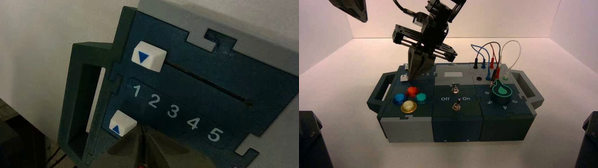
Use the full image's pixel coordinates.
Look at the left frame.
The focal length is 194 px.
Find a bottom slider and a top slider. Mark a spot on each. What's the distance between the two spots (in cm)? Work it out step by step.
Bottom slider: at (123, 123), depth ≈ 14.1 cm
Top slider: at (149, 57), depth ≈ 11.0 cm
Offset in the image plane ≈ 4.4 cm
Depth offset = 14.1 - 11.0 = 3.1 cm
Total distance = √(offset in the image plane² + depth offset²) = √(4.4² + 3.1²) = 5.4 cm
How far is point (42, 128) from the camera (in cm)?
37.3
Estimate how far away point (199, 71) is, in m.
0.113
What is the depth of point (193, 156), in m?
0.080
